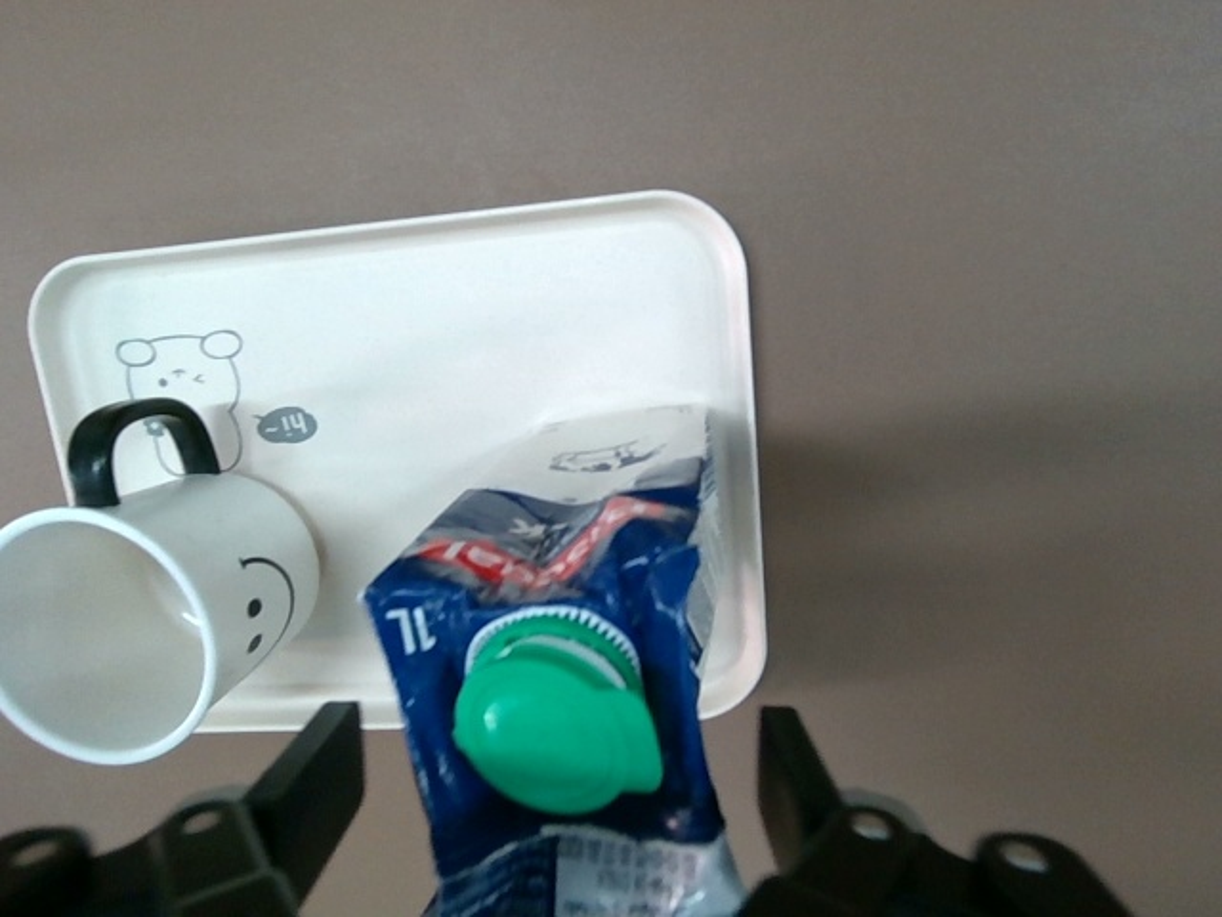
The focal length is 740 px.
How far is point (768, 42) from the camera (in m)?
0.280
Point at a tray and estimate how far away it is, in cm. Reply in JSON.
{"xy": [358, 363], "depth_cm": 31.8}
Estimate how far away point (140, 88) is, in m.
0.309
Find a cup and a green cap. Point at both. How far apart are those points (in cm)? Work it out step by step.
Cup: pixel (146, 600), depth ≈ 32.4 cm
Green cap: pixel (554, 725), depth ≈ 11.7 cm
Offset in the image plane ≈ 19.9 cm
Depth offset = 32.4 − 11.7 = 20.7 cm
Straight-line distance = √(offset in the image plane² + depth offset²) = √(19.9² + 20.7²) = 28.7 cm
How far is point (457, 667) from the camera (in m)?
0.126
